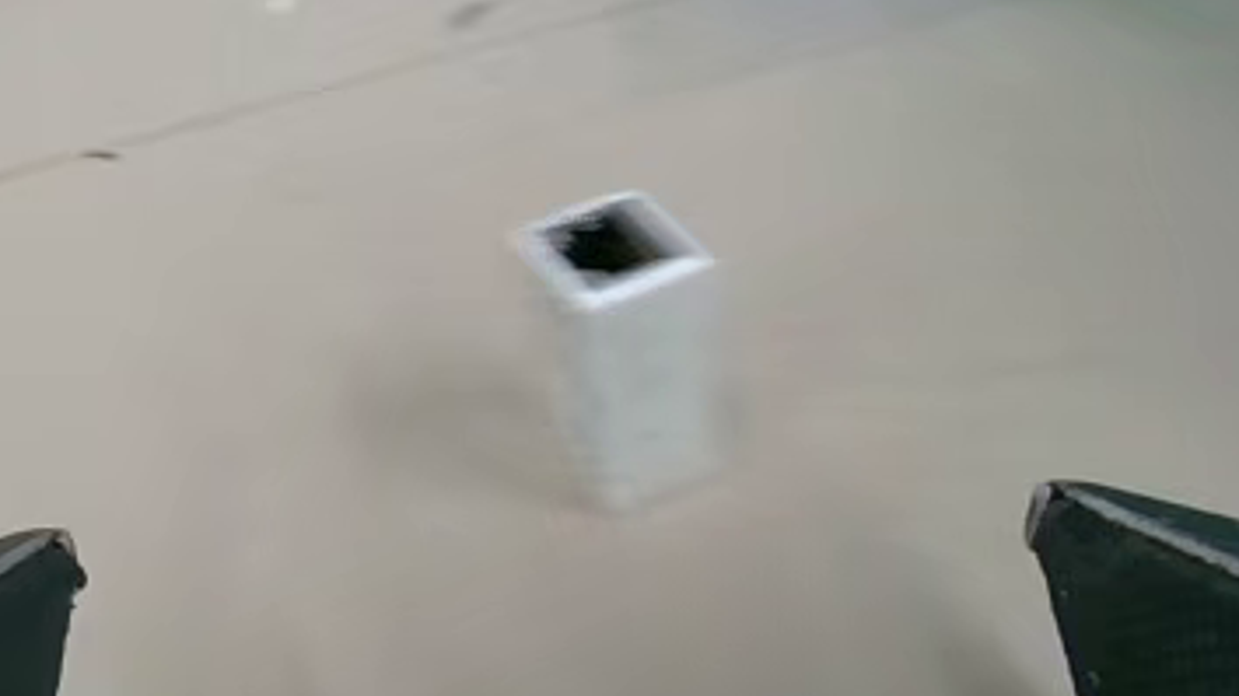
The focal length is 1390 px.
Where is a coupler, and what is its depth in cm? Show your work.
Position in the image: (628, 344)
Endpoints: (602, 200), (675, 492)
Size in pixels = √((675 - 602)² + (492 - 200)²) = 301 px
Physical size ≈ 3.7 cm
Depth = focal length · physical size / size in pixels = 1390 · 3.7 / 301 = 17.1 cm
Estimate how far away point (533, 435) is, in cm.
18.2
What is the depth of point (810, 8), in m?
0.260
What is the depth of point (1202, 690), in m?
0.079
